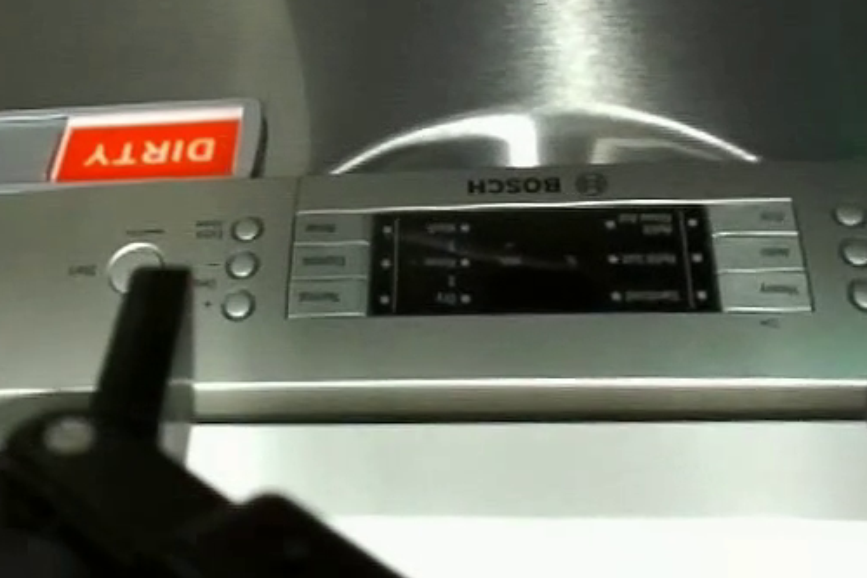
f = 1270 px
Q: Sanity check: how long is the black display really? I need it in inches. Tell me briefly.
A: Roughly 4.7 inches.
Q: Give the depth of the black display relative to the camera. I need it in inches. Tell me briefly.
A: Approximately 18.0 inches.
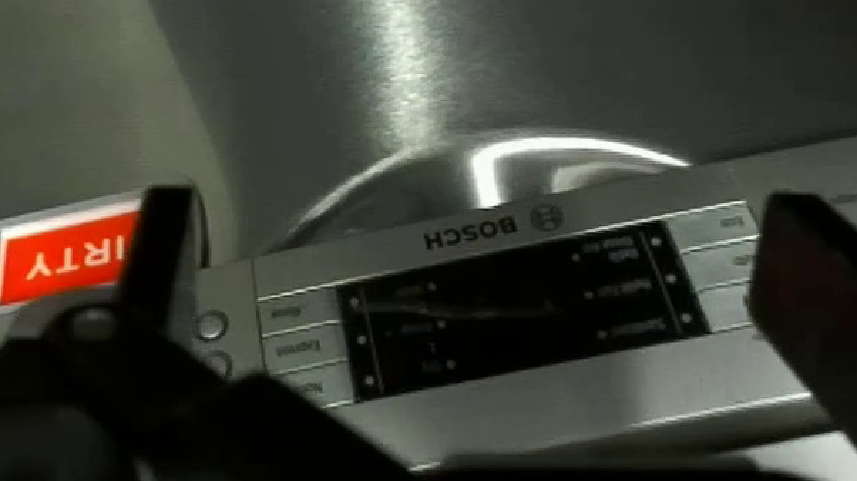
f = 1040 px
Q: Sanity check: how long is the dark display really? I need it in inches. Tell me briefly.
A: Roughly 4.7 inches.
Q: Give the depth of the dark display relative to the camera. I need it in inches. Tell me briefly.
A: Approximately 14.2 inches.
